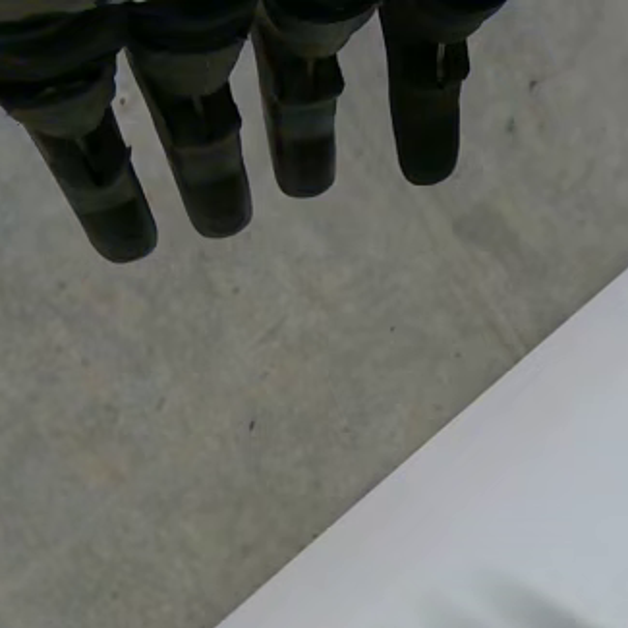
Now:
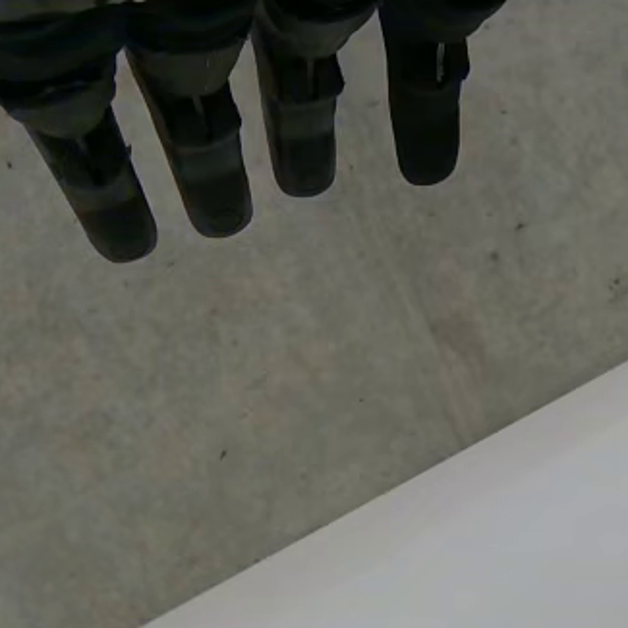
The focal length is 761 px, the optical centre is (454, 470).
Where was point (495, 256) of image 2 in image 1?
[512, 126]
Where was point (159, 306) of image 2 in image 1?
[138, 264]
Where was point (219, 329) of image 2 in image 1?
[214, 277]
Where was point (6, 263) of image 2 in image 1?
out of view
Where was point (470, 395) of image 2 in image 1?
[513, 297]
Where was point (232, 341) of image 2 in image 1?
[232, 288]
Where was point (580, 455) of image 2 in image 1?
out of view
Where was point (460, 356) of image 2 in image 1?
[494, 254]
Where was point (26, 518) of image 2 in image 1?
[46, 543]
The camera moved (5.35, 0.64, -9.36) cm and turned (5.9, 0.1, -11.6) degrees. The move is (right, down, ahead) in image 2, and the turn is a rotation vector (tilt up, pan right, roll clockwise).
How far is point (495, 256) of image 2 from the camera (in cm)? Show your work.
Same point in image 1: (512, 126)
Lens distortion: small
Without the rotation = (512, 126) rotated by (-5.9, -0.1, 11.6) degrees = (566, 234)
Shift in x = 566 - 495 = 71 px
Pixels from centre = 566 - 454 = 112 px
Depth = (focal length * move right - pixels from centre * move ahead) / shift = (761 * 5.35 - 112 * (-9.36)) / 71 = (4071.35 - (-1048.32)) / 71 = 5119.67 / 71 = 72.1 cm
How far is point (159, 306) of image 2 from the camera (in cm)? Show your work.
Same point in image 1: (138, 264)
Lens distortion: small
Without the rotation = (138, 264) rotated by (-5.9, -0.1, 11.6) degrees = (184, 288)
Shift in x = 184 - 159 = 25 px
Pixels from centre = 184 - 454 = -270 px
Depth = (focal length * move right - pixels from centre * move ahead) / shift = (761 * 5.35 - (-270) * (-9.36)) / 25 = (4071.35 - 2527.2) / 25 = 1544.15 / 25 = 61.8 cm
